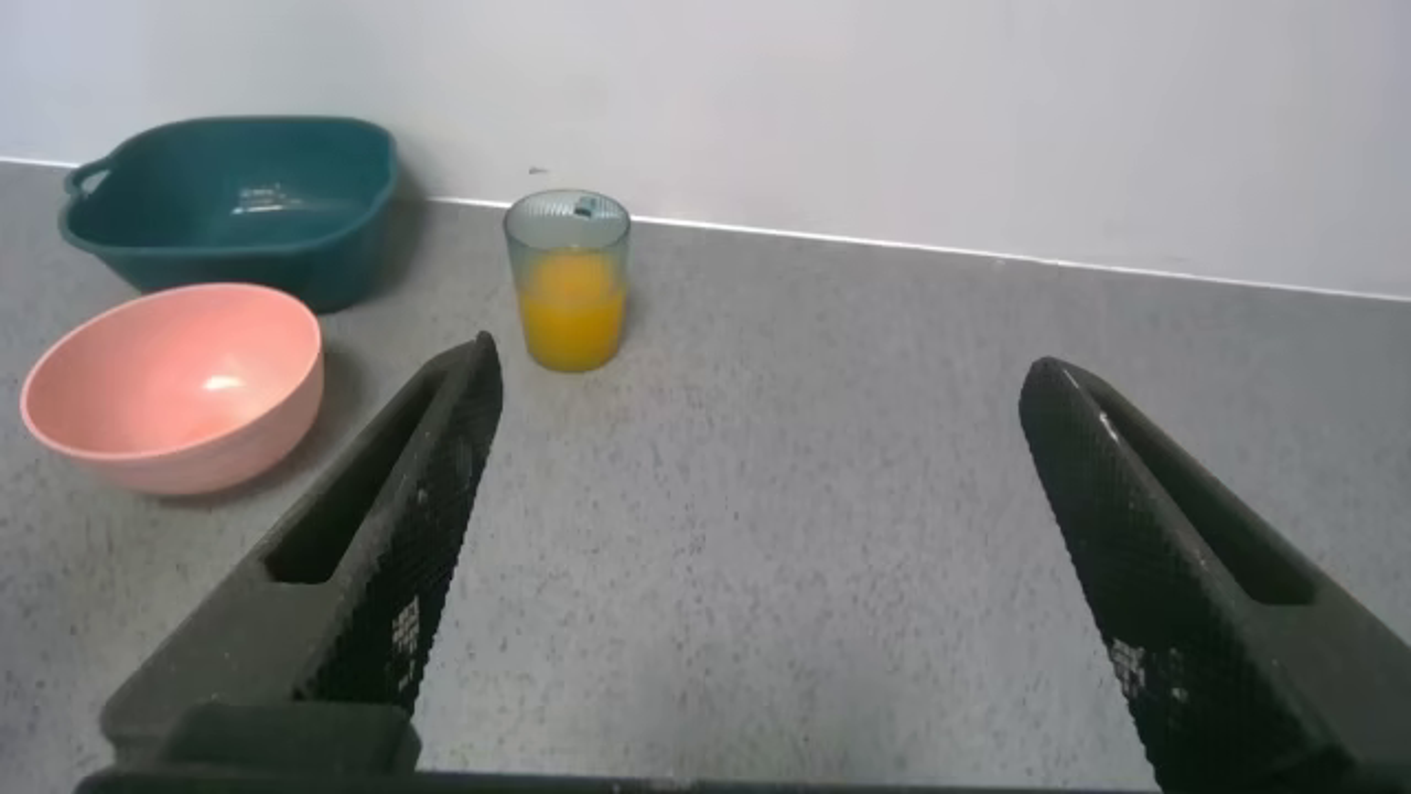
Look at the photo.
**Question:** What would you say the width of the cup is?
(a) 136 mm
(b) 252 mm
(c) 74 mm
**Answer:** c

**Question:** How far does the cup extend at its longest?
(a) 70 mm
(b) 247 mm
(c) 131 mm
(d) 466 mm
**Answer:** c

